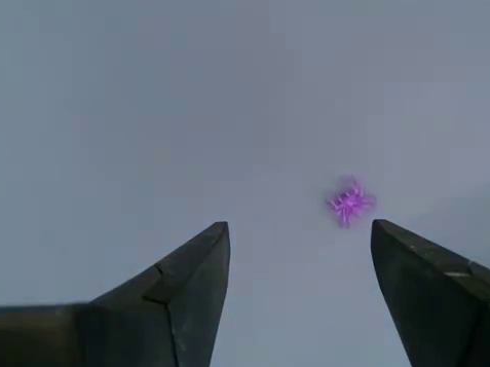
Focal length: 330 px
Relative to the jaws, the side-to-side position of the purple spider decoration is 3.9 cm to the right.
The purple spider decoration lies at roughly 19.7 cm from the camera.
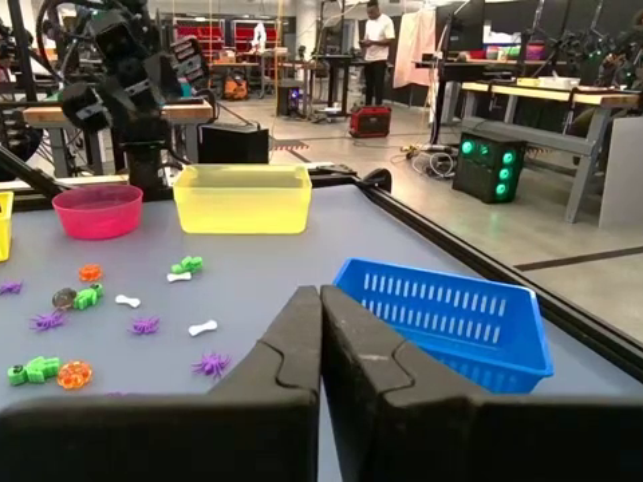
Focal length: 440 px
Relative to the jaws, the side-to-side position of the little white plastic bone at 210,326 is 6.9 cm to the left.
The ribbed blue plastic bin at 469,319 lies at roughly 36.5 cm from the camera.
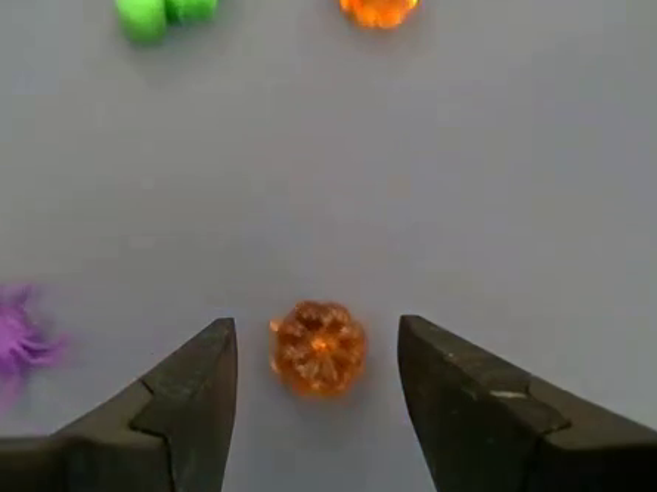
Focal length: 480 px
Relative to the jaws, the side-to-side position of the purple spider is 7.6 cm to the left.
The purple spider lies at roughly 11.6 cm from the camera.
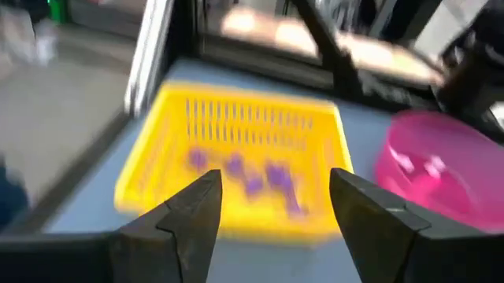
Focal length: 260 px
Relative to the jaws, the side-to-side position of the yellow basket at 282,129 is 1.8 cm to the right.
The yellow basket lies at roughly 23.6 cm from the camera.
